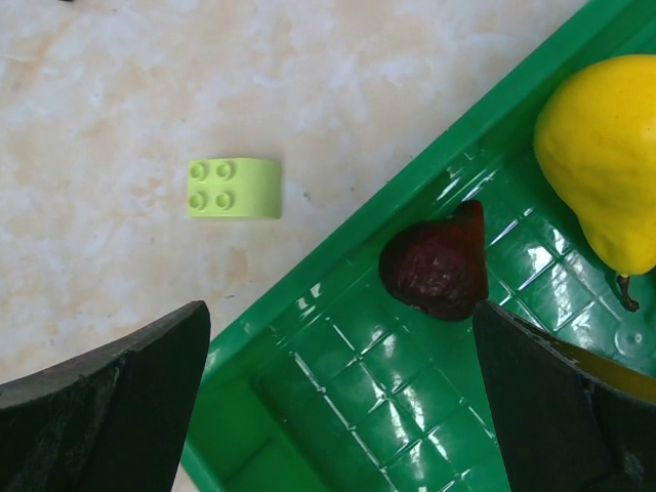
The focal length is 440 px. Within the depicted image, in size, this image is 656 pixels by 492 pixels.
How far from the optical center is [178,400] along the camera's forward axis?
122 mm

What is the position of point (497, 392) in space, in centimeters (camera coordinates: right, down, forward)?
(4.8, 4.1, 12.2)

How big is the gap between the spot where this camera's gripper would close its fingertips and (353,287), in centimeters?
8.8

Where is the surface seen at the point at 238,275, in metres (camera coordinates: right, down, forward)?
(-0.051, 0.017, 0.260)

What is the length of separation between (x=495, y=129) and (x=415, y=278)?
0.223 ft

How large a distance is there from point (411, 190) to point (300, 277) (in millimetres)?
57

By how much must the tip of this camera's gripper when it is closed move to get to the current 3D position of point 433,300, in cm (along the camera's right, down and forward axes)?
(4.0, 0.2, 3.6)

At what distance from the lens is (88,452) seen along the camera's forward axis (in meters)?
0.081

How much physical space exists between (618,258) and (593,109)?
6.8 cm

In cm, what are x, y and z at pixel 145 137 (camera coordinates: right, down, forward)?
(-11.3, -6.7, 28.1)

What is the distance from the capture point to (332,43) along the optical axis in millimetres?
252

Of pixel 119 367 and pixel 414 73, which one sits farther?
pixel 414 73

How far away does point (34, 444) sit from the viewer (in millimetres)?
67

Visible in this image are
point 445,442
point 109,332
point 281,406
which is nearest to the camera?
point 445,442

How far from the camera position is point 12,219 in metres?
0.306

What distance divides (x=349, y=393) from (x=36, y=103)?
0.279m

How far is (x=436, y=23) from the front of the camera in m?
0.236

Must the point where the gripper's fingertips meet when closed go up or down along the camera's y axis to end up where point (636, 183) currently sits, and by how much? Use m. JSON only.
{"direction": "up", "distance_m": 0.044}

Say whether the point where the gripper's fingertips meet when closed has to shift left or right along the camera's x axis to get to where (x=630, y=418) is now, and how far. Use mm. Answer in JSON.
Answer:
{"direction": "right", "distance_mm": 42}

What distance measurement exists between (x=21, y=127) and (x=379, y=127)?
24.5 centimetres

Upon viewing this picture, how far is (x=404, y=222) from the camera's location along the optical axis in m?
0.196

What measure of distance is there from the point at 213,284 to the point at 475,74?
186mm

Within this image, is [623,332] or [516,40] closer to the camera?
[623,332]

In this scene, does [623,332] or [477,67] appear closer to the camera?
[623,332]

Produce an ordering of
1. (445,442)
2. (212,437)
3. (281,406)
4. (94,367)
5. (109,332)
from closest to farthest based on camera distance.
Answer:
1. (94,367)
2. (212,437)
3. (445,442)
4. (281,406)
5. (109,332)

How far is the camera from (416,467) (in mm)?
226

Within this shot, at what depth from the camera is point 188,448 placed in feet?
0.635
